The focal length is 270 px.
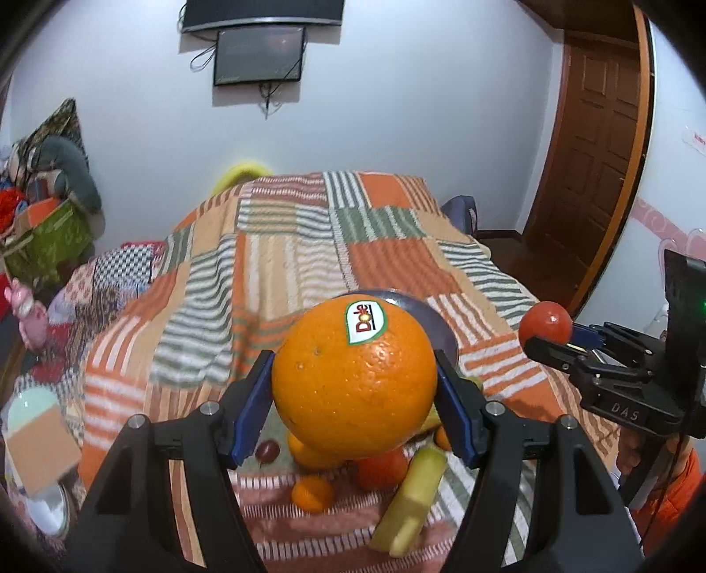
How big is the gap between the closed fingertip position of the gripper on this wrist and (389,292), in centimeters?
27.4

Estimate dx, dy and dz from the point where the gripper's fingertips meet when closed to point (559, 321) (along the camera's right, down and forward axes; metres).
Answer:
(0.151, -0.008, 0.025)

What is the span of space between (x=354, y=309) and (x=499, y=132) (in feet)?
6.46

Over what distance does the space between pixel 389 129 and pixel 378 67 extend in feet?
1.18

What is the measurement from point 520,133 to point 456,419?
7.124ft

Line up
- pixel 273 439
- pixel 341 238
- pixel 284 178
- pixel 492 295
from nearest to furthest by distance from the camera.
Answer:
pixel 273 439
pixel 492 295
pixel 341 238
pixel 284 178

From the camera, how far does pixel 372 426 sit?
77 mm

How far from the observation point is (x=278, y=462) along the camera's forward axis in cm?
21.1

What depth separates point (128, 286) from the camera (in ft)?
1.88

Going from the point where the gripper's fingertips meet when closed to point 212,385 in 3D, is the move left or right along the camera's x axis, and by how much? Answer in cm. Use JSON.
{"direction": "left", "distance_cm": 15.6}

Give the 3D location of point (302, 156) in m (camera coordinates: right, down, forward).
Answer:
(-0.258, -0.638, 1.225)

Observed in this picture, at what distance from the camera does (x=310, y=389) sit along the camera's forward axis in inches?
3.19

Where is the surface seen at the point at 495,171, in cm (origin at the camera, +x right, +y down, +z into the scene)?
(101.8, -81.1, 163.5)

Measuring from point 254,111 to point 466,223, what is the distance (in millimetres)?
1281

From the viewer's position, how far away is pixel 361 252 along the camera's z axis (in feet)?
1.69

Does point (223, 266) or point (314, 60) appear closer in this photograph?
point (223, 266)

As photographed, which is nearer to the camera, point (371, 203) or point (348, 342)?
point (348, 342)

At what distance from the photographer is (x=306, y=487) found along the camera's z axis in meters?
0.17

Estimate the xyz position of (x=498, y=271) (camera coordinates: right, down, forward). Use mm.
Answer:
(312, -28, 526)

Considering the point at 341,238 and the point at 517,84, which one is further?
the point at 517,84

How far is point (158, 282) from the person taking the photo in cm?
43.3

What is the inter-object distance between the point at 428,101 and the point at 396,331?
157.1cm

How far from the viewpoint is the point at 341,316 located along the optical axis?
3.72 inches

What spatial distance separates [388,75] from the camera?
1066 mm

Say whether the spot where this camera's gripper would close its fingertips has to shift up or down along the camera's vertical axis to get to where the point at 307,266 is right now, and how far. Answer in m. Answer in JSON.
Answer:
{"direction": "up", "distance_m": 0.066}

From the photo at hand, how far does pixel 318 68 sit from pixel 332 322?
1.35 meters

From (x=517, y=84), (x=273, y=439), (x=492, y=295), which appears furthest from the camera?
(x=517, y=84)
